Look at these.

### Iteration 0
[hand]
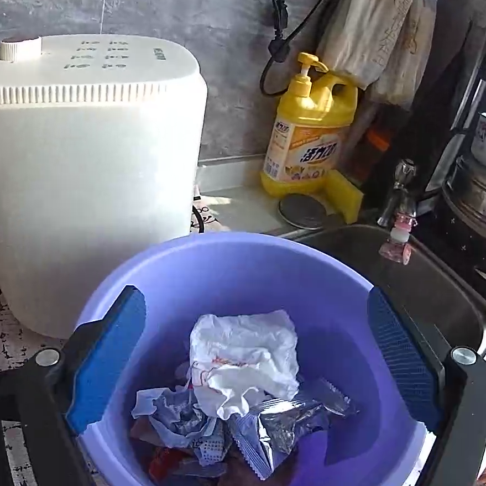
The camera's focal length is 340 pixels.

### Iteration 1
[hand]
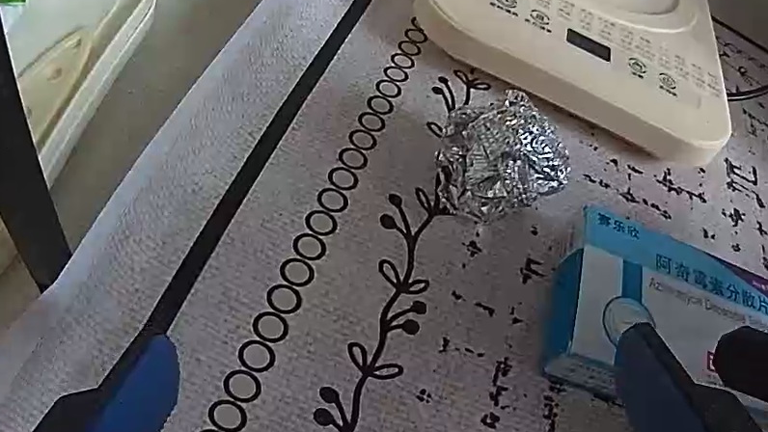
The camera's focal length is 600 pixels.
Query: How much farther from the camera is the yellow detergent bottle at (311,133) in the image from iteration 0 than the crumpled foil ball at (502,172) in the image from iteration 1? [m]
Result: 0.316 m
